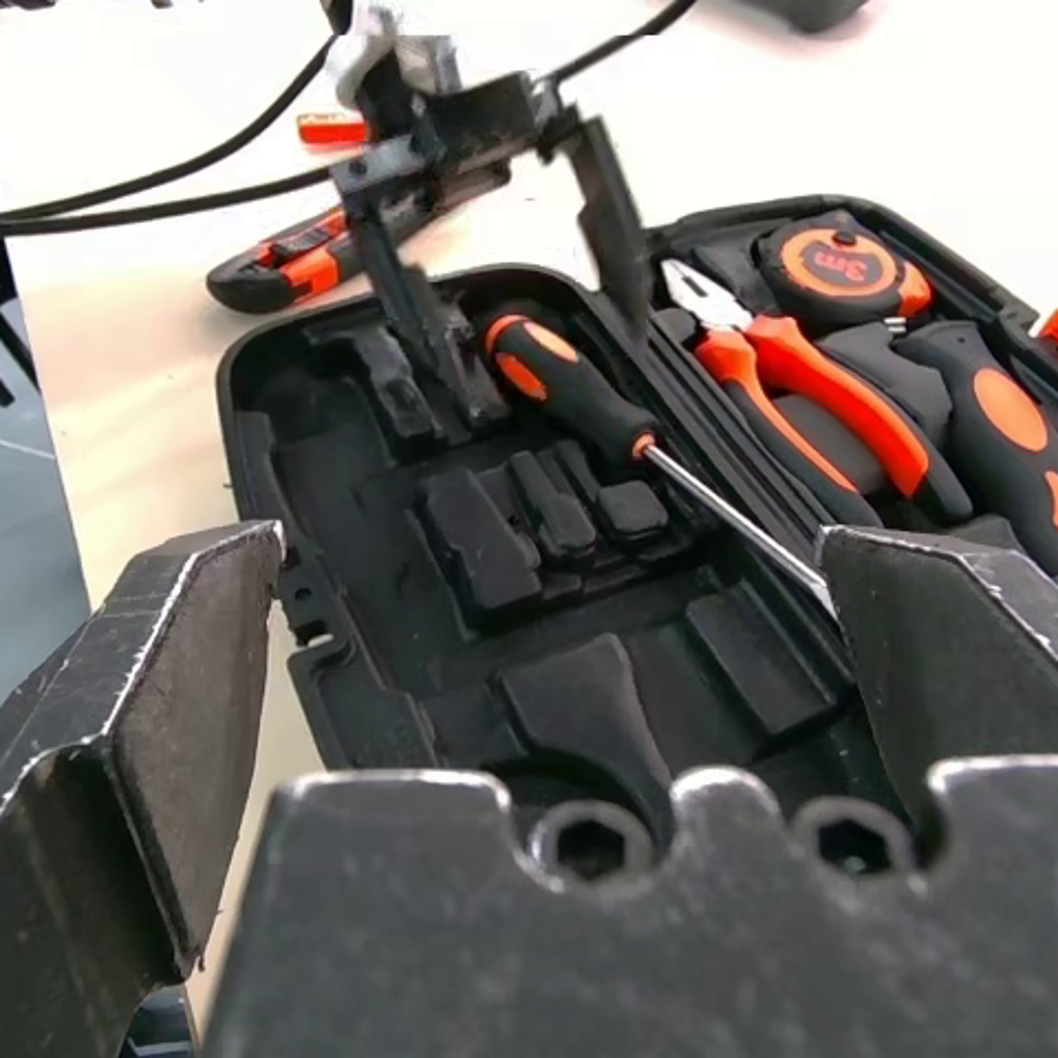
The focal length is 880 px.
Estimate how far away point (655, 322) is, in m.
0.315
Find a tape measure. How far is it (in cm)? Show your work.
Location: (829, 270)
Opposite edges: (767, 283), (899, 259)
Size in pixels = sqrt((899 - 767)^2 + (283 - 259)^2) = 134 px
Physical size ≈ 5.5 cm
Distance from the camera = focal length * physical size / size in pixels = 880 * 5.5 / 134 = 36.1 cm
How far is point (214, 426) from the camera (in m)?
0.322
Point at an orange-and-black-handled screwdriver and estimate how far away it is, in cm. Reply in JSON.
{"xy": [1012, 457], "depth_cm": 27.3}
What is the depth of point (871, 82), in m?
0.506
